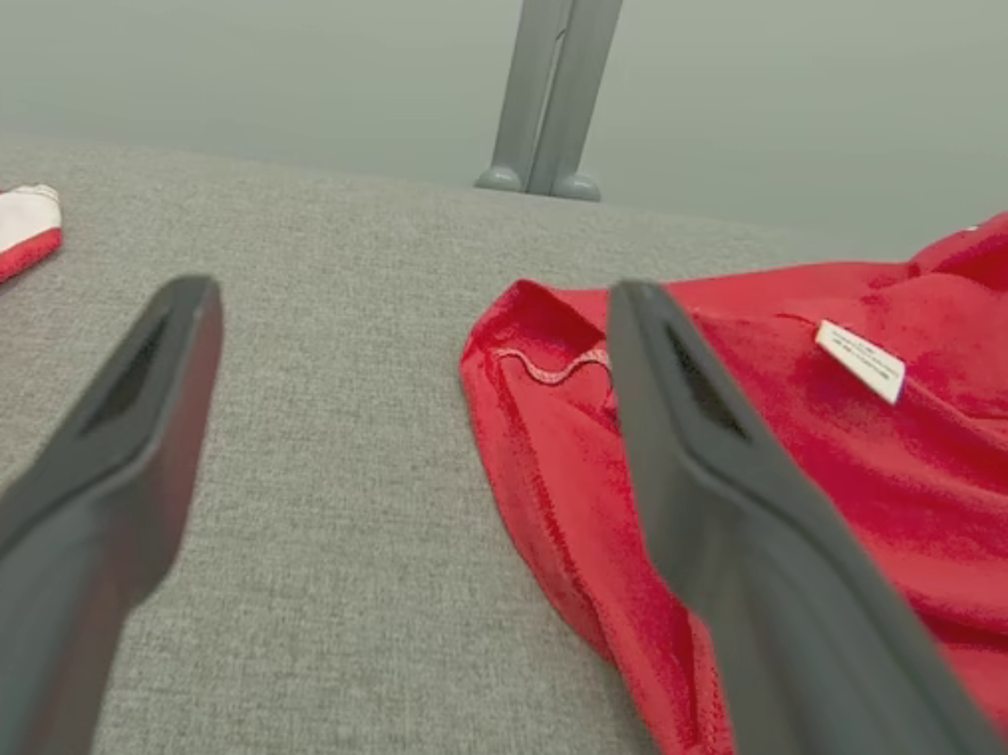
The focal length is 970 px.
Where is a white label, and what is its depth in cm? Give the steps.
Location: (873, 366)
Opposite edges: (820, 321), (902, 388)
Span in the image = √((902 − 820)² + (388 − 321)²) = 106 px
Real span ≈ 2.9 cm
Distance = focal length × real span ÷ span in the image = 970 × 2.9 ÷ 106 = 26.5 cm
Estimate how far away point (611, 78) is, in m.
0.767
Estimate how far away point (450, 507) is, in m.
0.267
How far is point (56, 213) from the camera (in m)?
0.368
